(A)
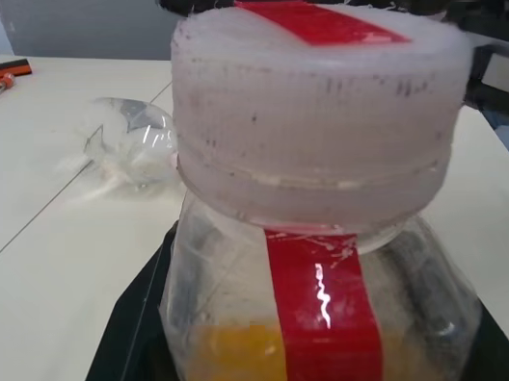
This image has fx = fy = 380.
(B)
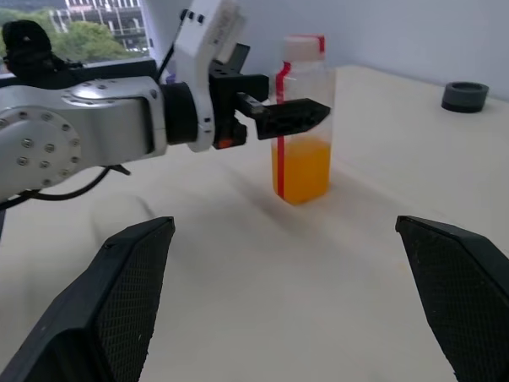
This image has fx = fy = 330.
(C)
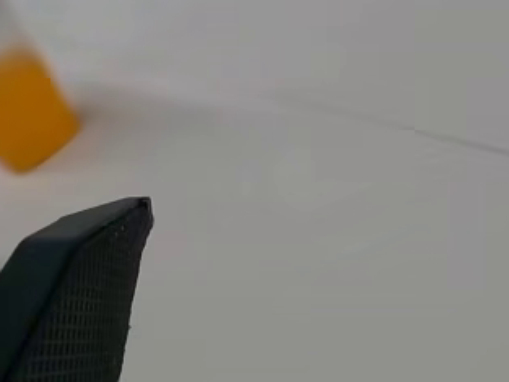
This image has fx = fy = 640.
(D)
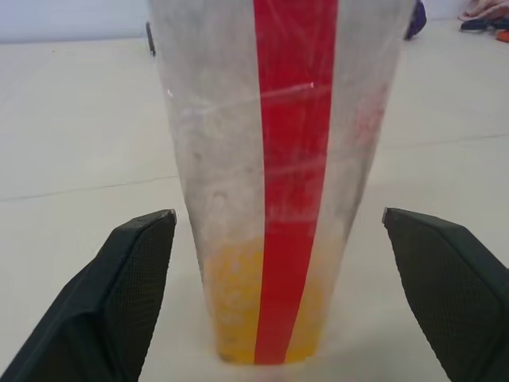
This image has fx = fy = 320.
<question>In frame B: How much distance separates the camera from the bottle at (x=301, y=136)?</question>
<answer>I'd say 32.8 centimeters.</answer>
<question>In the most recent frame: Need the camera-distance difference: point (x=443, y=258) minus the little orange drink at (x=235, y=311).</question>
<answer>Approximately -2.3 centimeters.</answer>
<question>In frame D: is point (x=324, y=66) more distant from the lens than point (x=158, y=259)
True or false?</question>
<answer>False</answer>
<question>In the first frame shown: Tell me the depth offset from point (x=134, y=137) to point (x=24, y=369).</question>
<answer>Looks like -11.2 centimeters.</answer>
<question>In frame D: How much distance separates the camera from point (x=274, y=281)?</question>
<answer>Point (x=274, y=281) sits about 8.5 centimeters away.</answer>
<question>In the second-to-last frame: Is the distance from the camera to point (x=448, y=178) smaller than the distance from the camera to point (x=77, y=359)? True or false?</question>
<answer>False</answer>
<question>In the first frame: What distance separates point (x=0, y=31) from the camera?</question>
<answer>Somewhere near 73.2 centimeters.</answer>
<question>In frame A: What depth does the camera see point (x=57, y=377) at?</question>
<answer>I'd estimate 19.5 centimeters.</answer>
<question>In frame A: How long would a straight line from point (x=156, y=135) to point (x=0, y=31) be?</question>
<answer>The distance is about 65.1 centimeters.</answer>
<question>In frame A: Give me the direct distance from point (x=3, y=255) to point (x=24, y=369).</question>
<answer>Roughly 10.3 centimeters.</answer>
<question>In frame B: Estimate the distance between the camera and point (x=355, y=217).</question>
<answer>33.1 centimeters.</answer>
